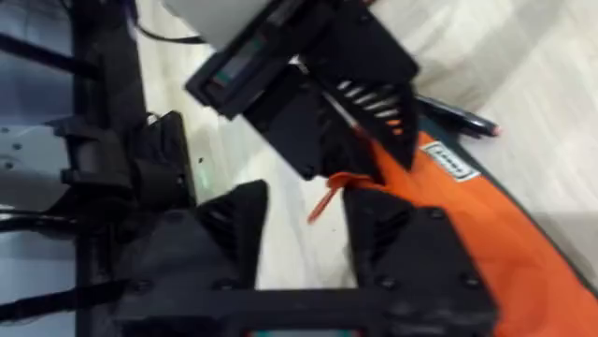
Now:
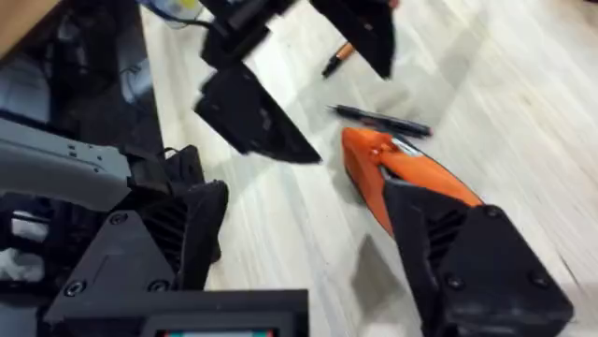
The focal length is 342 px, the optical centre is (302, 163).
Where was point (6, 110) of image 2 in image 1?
[28, 41]
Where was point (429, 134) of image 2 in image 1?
[492, 134]
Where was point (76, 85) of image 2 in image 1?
[97, 15]
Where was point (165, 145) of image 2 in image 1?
[148, 107]
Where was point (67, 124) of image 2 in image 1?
[90, 57]
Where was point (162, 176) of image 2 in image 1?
[120, 163]
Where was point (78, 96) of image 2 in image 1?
[100, 28]
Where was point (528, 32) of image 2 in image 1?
out of view
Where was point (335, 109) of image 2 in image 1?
hidden
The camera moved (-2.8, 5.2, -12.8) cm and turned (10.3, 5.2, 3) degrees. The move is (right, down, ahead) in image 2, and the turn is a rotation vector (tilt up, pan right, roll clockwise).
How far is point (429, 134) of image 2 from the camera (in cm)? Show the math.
Match in image 1: (492, 134)
Lens distortion: small
Without the rotation = (492, 134) rotated by (-10.3, -5.2, -3) degrees = (453, 187)
Shift in y = 187 - 134 = 53 px
Pixels from centre = 187 - 163 = 24 px
Depth = (focal length * move down - pixels from centre * move ahead) / shift = (342 * 5.2 - 24 * (-12.8)) / 53 = (1778.4 - (-307.2)) / 53 = 2085.6 / 53 = 39.4 cm
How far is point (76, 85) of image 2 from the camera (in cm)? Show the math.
Match in image 1: (97, 15)
Lens distortion: small
Without the rotation = (97, 15) rotated by (-10.3, -5.2, -3) degrees = (60, 88)
Shift in x = 60 - 76 = -16 px
Pixels from centre = 60 - 302 = -242 px
Depth = (focal length * move right - pixels from centre * move ahead) / shift = (342 * (-2.8) - (-242) * (-12.8)) / (-16) = (-957.6 - 3097.6) / (-16) = -4055.2 / (-16) = 253.4 cm
